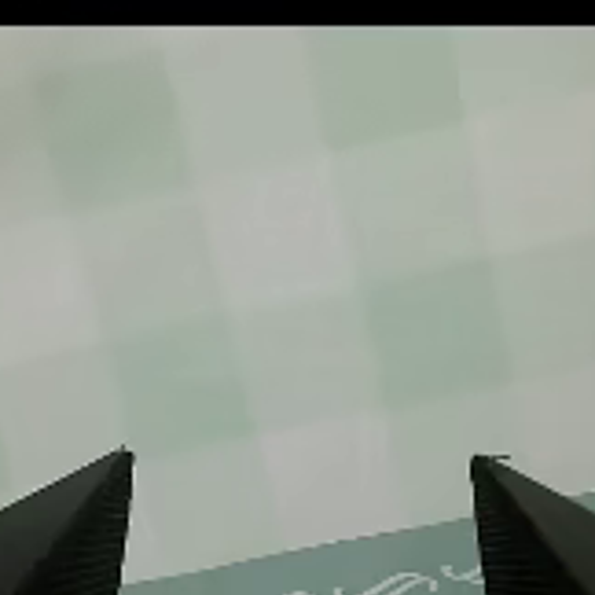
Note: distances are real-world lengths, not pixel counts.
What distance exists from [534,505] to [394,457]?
16.5cm

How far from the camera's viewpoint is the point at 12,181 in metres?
0.254

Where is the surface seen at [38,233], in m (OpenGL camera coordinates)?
(-0.074, 0.018, -0.256)

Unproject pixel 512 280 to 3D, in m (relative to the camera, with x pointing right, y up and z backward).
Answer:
(0.061, 0.005, -0.250)

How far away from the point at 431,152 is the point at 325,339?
0.061 metres

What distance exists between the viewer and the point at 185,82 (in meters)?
0.246

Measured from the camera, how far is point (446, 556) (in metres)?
0.265

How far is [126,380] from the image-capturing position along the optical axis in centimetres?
26.2

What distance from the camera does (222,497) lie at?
266mm

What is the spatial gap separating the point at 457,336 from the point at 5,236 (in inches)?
5.24

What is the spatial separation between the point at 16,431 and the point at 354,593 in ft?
0.376

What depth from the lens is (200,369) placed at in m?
0.260

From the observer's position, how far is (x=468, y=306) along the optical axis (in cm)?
25.2

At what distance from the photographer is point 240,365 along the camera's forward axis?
0.849 ft

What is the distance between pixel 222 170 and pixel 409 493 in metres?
0.110

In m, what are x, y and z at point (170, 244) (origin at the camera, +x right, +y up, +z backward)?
(-0.036, 0.015, -0.254)

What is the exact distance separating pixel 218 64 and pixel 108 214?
52 millimetres

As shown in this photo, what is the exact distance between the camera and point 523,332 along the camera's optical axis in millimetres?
252
